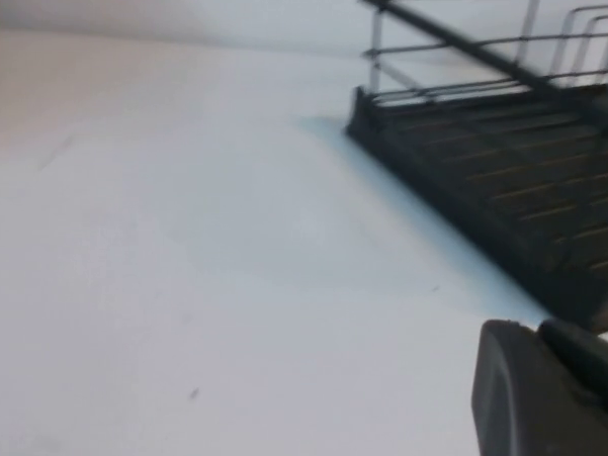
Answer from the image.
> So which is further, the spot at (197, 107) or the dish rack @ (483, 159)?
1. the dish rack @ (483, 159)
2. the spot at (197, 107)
2.
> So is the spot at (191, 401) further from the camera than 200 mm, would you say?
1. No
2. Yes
2.
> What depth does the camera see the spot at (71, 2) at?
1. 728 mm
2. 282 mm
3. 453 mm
1.
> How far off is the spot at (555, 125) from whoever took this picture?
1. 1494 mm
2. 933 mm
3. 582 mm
3.
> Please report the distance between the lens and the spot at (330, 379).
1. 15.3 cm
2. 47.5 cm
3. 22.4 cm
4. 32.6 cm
4.
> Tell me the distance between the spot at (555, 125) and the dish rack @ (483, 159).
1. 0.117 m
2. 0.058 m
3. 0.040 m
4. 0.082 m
1.
